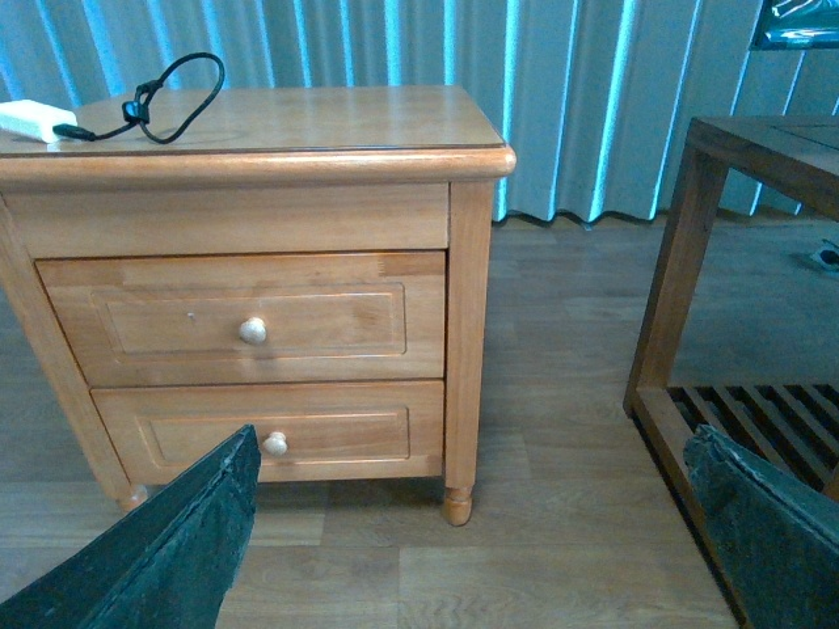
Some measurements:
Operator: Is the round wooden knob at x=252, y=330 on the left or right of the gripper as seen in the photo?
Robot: left
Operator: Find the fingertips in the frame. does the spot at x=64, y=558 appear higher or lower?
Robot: lower
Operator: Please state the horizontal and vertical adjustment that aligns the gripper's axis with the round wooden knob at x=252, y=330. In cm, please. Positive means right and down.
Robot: (-16.7, 18.4)
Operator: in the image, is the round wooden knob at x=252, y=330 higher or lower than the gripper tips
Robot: higher
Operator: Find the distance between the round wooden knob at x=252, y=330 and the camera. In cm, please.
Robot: 49.0
